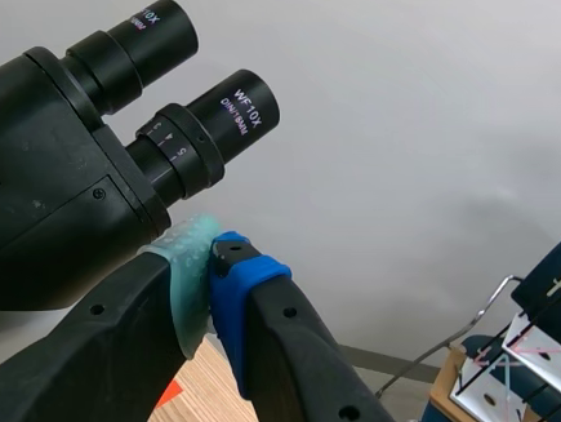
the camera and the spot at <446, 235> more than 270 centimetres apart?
nope
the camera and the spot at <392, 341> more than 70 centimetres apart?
yep
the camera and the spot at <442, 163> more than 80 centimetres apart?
yep
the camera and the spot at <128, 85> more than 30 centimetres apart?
nope
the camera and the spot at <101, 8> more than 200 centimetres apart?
nope
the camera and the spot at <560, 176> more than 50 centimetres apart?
yep
